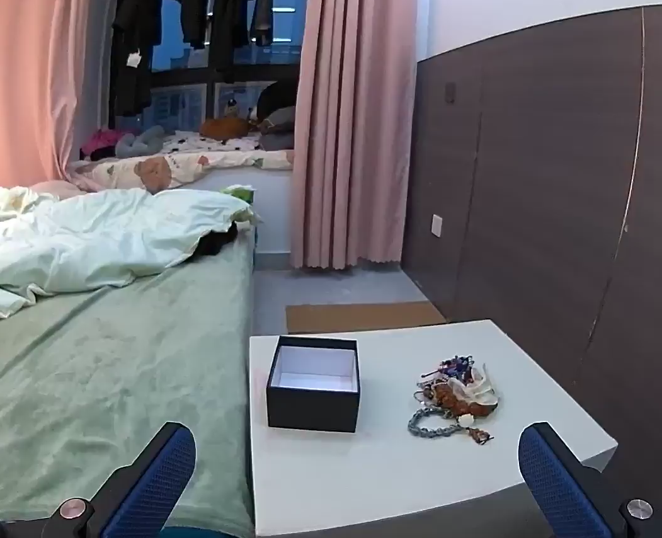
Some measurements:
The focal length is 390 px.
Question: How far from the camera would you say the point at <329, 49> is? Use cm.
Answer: 164.0

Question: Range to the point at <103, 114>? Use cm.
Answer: 238.1

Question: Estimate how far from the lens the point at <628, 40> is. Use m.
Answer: 0.579

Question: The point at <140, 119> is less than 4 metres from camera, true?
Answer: yes

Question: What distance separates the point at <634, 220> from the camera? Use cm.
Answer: 65.5

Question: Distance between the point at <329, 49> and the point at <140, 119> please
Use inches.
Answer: 64.9

